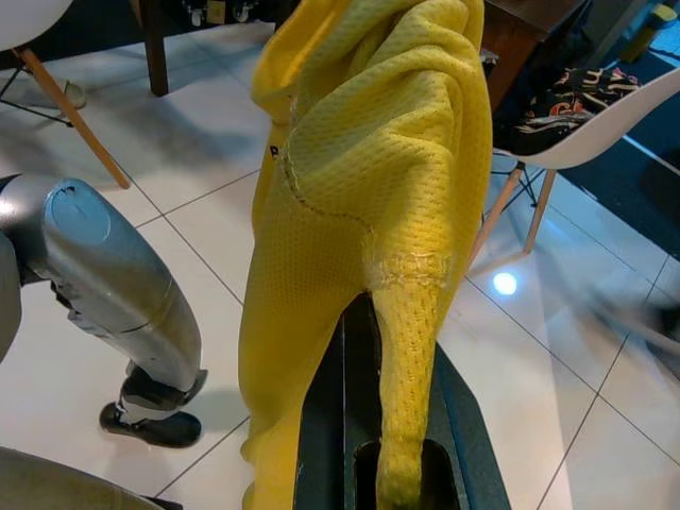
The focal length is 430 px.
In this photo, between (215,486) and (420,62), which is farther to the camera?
(215,486)

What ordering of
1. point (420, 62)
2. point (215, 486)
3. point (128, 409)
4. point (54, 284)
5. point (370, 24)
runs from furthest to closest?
point (215, 486)
point (128, 409)
point (54, 284)
point (370, 24)
point (420, 62)

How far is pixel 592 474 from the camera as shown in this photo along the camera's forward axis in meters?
0.959

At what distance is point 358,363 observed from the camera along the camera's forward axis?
2.89 inches

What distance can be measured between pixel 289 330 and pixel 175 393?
1.632ft

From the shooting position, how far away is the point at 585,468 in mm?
964

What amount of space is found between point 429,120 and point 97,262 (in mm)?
352

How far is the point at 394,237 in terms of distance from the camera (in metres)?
0.071

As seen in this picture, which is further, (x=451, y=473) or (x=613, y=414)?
(x=613, y=414)

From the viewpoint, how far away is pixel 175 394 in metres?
0.556

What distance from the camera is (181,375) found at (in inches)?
20.42

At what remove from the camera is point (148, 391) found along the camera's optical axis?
53.5 centimetres

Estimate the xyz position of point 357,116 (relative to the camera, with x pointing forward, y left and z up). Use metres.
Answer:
(0.092, -0.004, 0.028)

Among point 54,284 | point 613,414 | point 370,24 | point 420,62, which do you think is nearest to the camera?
point 420,62

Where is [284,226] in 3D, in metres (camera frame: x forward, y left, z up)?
(0.110, 0.013, 0.006)

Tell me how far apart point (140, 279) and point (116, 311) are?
0.035 metres

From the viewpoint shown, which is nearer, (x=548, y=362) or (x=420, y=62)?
(x=420, y=62)

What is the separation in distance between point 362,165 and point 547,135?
2.986 ft

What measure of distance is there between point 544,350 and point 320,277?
117.5 centimetres

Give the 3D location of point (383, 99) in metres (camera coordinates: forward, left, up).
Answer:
(0.089, -0.010, 0.031)

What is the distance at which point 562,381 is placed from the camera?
1.072 m

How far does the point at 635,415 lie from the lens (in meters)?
1.062

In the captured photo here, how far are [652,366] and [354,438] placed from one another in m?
1.424
